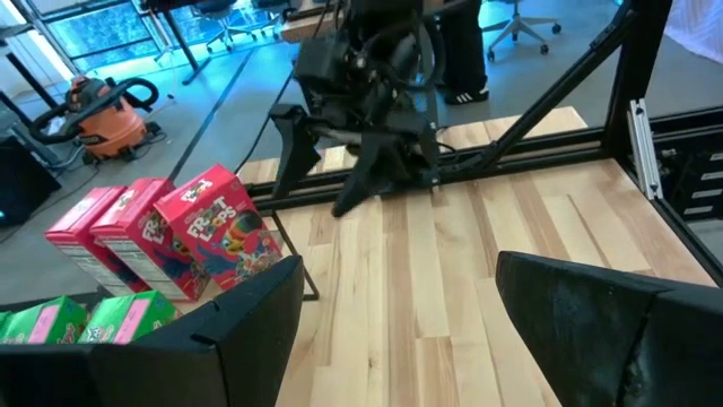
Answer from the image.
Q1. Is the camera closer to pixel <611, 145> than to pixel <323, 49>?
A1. nope

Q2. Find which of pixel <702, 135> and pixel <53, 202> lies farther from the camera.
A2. pixel <53, 202>

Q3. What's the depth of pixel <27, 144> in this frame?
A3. about 287.8 cm

